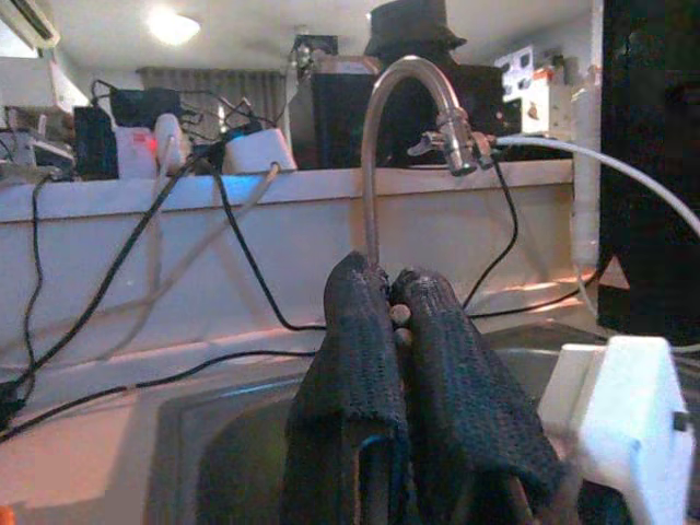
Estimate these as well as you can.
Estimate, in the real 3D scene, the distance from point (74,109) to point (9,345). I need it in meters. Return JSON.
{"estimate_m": 0.27}
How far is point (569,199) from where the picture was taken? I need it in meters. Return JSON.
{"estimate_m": 0.71}
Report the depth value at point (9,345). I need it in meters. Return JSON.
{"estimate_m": 0.45}
